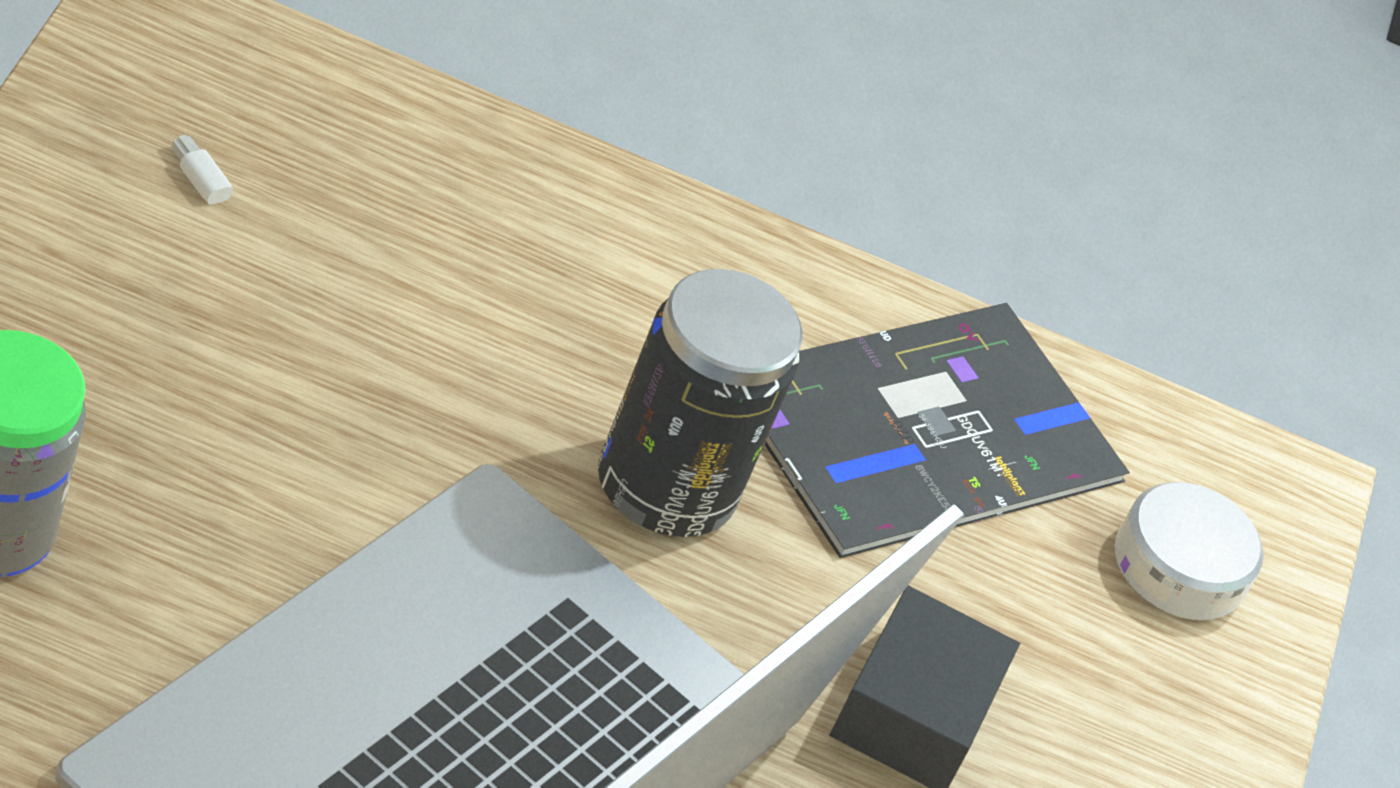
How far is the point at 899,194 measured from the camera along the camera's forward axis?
11.094 ft

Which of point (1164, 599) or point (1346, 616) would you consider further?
point (1346, 616)

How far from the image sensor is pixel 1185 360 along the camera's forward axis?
3.339 meters

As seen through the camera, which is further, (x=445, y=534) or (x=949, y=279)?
(x=949, y=279)

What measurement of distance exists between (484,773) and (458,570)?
0.459 feet

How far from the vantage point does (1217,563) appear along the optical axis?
2.256m

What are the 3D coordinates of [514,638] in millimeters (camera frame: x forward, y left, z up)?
(2095, 102, -135)

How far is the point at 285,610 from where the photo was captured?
2.064 metres

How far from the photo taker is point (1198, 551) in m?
2.258

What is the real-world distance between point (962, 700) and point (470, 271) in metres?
0.417

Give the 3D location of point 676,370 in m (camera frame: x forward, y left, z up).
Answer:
(2.106, 0.013, 0.013)

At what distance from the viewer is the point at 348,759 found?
6.589 feet

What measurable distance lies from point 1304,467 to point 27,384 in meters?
0.837

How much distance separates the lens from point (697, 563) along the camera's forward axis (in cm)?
218.8

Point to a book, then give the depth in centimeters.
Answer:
(933, 429), 230.2 centimeters

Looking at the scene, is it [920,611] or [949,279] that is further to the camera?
[949,279]

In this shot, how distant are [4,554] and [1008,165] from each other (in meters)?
1.598

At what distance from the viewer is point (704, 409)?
2.112 m

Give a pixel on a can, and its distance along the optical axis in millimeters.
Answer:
[1188,551], 2256 millimeters
